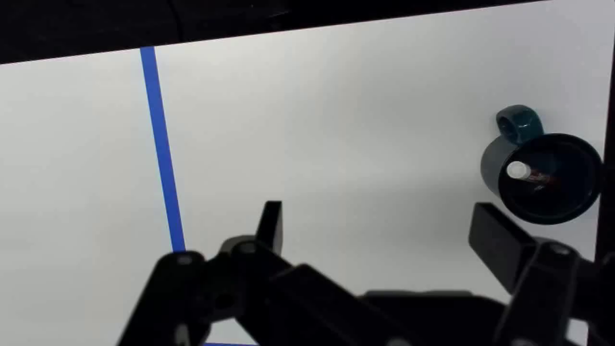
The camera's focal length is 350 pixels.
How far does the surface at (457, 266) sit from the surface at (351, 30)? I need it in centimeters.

36.6 centimeters

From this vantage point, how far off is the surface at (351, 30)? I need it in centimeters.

46.8 centimeters

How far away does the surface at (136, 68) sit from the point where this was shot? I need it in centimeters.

53.3 centimeters

